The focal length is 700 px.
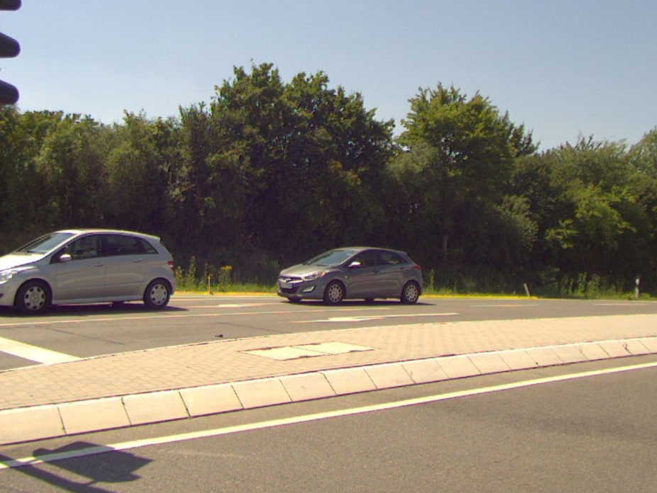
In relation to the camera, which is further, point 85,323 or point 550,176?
point 550,176

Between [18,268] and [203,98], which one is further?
[203,98]

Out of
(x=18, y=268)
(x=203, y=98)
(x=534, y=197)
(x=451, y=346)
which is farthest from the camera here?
(x=534, y=197)

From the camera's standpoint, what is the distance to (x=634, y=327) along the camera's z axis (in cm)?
1108

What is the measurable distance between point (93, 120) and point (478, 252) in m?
22.8

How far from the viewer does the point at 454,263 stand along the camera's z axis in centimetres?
4034

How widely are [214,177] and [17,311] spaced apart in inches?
844

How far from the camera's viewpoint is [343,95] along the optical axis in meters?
38.1

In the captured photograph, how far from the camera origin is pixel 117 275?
13.7 meters

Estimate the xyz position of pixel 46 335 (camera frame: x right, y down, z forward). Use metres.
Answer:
(-3.90, 1.19, 9.31)

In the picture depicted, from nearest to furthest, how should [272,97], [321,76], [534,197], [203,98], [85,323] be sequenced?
1. [85,323]
2. [203,98]
3. [272,97]
4. [321,76]
5. [534,197]

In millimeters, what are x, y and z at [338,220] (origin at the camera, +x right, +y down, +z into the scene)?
(460, -1346, 37814)

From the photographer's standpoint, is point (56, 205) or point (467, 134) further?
point (467, 134)

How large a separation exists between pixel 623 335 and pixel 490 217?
32.3 m

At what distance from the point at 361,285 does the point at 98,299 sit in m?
6.72

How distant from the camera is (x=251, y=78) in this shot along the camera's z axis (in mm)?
35834

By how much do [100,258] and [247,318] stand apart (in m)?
3.48

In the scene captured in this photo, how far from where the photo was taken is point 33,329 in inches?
384

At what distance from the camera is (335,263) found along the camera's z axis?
17759 mm

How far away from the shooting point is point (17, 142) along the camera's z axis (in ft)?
101

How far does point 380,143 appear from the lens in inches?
1616

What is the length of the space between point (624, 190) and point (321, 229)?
20056 millimetres

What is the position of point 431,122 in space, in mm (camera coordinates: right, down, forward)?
(5371, -6305, 37652)
